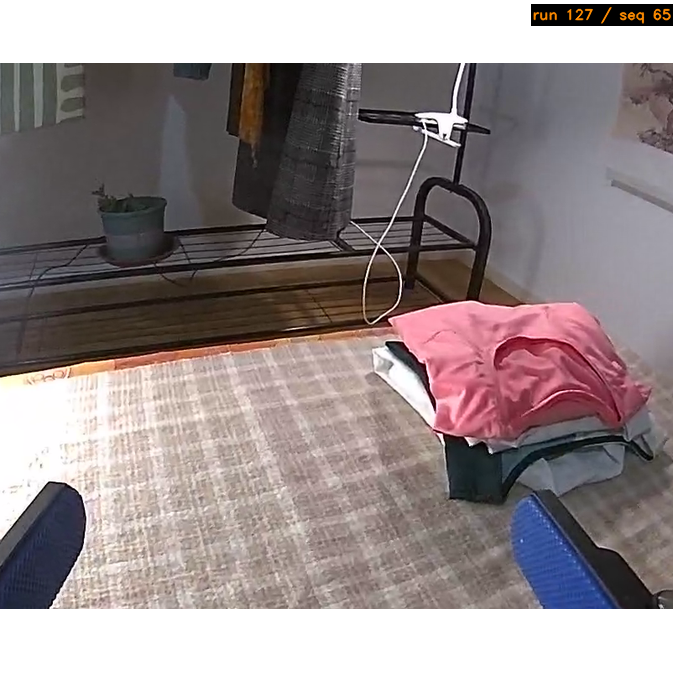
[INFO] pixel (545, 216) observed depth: 1.480 meters
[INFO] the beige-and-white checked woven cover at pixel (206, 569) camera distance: 0.338 meters
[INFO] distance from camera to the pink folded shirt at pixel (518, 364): 0.470 meters
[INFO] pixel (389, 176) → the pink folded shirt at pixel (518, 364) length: 1.303 meters
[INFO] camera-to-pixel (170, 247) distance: 1.086 meters
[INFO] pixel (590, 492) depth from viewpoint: 0.437 meters
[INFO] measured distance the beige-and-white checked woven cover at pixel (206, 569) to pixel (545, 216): 1.465 meters
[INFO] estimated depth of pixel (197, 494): 0.401 meters
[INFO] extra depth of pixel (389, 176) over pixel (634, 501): 1.219 meters
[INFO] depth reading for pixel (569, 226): 1.399 meters
